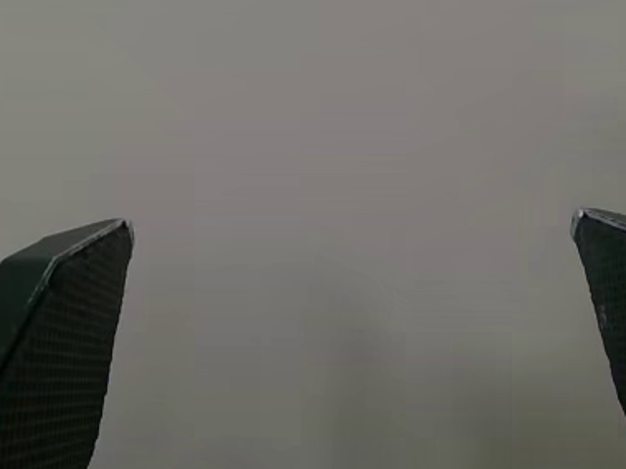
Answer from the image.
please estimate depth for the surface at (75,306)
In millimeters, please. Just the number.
79
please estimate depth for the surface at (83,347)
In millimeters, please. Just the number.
82
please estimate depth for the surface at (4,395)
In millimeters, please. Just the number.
61
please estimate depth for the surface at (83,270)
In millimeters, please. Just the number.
82
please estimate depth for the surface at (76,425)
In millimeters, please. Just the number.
79
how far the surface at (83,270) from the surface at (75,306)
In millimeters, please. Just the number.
5
